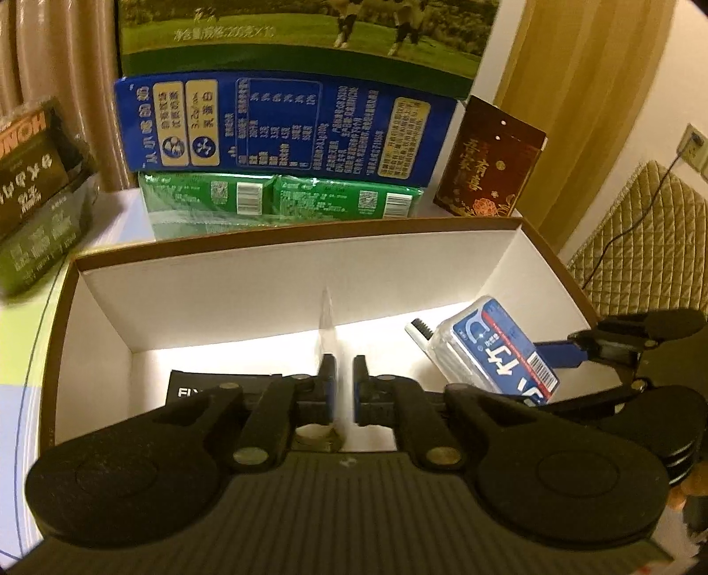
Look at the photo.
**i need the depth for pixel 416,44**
0.179 m

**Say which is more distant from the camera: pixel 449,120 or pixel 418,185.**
pixel 418,185

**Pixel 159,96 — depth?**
0.192 m

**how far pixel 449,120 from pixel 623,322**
0.195 m

